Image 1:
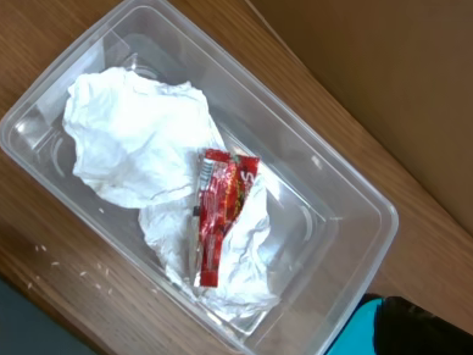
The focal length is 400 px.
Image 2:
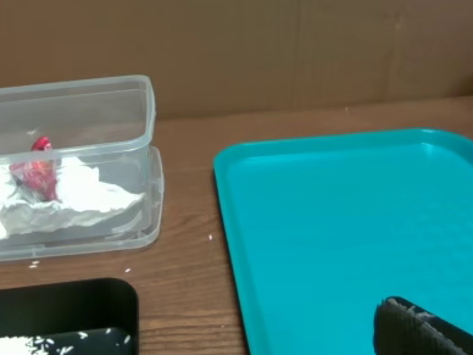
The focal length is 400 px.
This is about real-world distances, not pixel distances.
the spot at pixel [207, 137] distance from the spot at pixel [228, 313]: 30 cm.
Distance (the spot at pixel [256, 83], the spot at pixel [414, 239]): 33 cm.
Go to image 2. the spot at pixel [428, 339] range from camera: 8 cm.
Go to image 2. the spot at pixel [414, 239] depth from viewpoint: 37 cm.
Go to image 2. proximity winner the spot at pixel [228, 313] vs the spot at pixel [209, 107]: The spot at pixel [228, 313].
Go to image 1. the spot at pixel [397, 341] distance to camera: 9 cm.
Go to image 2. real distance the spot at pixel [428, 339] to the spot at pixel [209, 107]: 55 cm.
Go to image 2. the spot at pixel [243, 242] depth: 36 cm.
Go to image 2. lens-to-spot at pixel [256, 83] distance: 60 cm.
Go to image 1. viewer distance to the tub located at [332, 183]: 41 cm.
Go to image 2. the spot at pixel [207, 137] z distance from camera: 55 cm.
